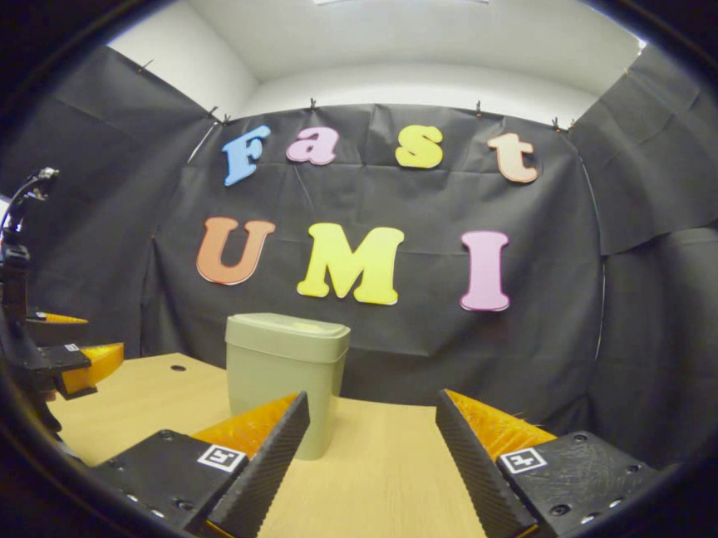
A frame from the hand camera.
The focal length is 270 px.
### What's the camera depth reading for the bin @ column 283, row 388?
0.381 metres

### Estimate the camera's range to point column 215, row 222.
1.013 metres

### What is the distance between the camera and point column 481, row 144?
0.900 metres

